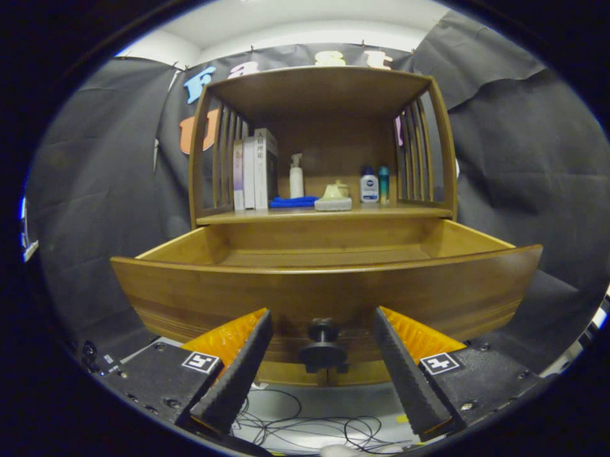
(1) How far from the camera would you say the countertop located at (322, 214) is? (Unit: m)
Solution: 0.382 meters
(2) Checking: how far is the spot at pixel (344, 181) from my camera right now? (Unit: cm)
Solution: 69.5 centimeters
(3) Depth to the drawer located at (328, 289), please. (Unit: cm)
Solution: 14.3 centimeters
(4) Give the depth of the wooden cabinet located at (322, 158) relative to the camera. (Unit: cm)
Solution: 68.8 centimeters
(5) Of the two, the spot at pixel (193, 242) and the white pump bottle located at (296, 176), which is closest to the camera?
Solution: the spot at pixel (193, 242)
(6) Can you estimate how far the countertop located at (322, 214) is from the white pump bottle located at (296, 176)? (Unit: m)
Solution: 0.335 meters
